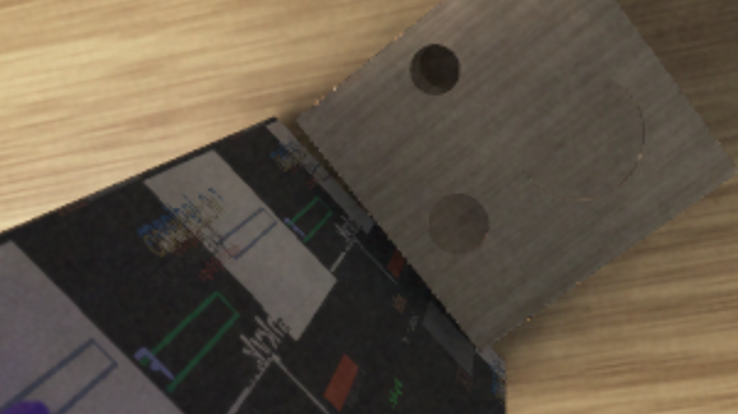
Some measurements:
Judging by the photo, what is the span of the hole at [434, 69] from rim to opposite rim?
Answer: 1.7 centimetres
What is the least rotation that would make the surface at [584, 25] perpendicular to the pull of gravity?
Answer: 0°
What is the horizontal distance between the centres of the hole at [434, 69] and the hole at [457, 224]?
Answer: 5.2 centimetres
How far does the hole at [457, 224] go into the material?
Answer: 0.8 centimetres
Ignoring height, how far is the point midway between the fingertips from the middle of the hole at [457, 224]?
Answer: 1.3 centimetres
